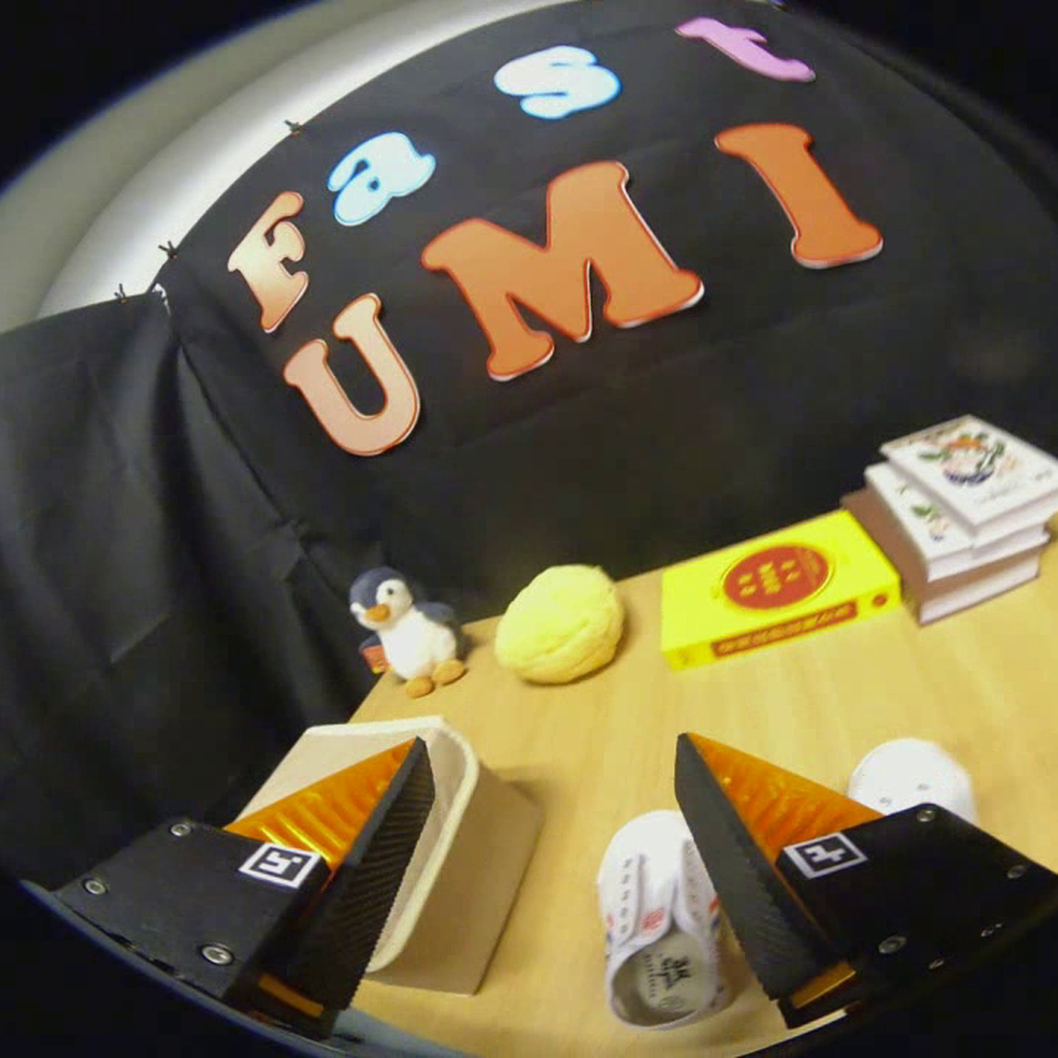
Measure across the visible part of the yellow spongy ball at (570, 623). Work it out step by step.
Real size ≈ 14.2 cm
Edge pixels: (498, 623), (622, 623)
Size in pixels = 622 − 498 = 124 px
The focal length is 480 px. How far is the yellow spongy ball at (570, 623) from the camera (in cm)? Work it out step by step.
Depth = focal length × real size / size in pixels = 480 × 14.2 / 124 = 55.0 cm
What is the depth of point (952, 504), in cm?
33.5
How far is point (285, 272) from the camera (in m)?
0.704
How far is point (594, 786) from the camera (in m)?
0.389
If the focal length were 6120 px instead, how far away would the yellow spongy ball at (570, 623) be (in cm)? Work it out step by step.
Depth = focal length × real size / size in pixels = 6120 × 14.2 / 124 = 700.8 cm
